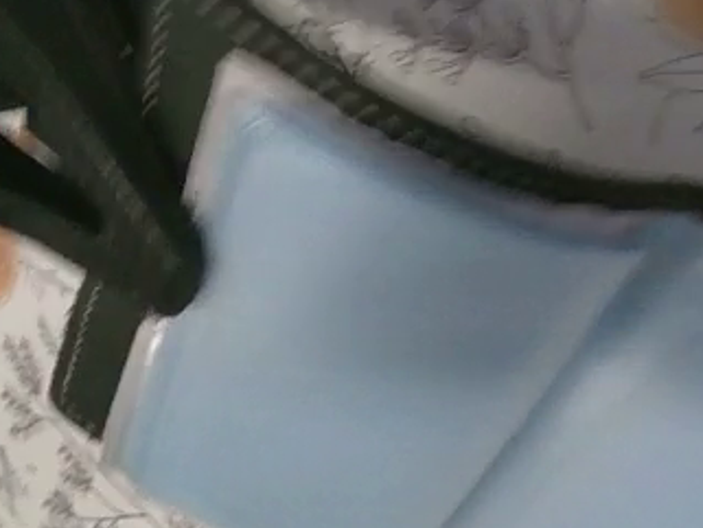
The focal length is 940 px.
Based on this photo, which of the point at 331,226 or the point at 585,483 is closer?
the point at 331,226

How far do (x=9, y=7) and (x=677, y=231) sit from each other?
0.094 meters

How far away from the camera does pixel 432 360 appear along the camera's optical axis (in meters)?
0.128

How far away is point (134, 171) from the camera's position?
0.133m

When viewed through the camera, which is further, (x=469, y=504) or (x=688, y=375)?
(x=469, y=504)

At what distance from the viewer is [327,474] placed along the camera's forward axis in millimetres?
147

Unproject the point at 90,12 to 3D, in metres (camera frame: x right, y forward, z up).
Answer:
(-0.038, 0.146, 0.037)

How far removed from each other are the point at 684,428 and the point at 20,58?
105 millimetres

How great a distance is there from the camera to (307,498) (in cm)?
15.2

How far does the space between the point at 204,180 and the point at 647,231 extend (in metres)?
0.059

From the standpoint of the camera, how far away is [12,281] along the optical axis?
1.065 feet

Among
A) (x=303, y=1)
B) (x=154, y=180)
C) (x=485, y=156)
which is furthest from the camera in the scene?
(x=303, y=1)

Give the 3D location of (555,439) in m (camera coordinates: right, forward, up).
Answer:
(0.031, 0.139, -0.027)

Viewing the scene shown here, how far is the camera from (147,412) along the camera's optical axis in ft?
0.501

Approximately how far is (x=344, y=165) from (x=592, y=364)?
0.153ft

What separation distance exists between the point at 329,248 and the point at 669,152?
0.102 metres

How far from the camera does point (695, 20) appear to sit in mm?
189

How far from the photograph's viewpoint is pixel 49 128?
13.8 cm

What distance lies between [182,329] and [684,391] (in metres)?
0.072

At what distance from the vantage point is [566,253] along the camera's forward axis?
0.115m

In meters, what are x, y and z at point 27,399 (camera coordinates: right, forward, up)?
(-0.106, 0.319, -0.045)

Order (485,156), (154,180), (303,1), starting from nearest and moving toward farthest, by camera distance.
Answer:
(485,156) → (154,180) → (303,1)

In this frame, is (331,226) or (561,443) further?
(561,443)
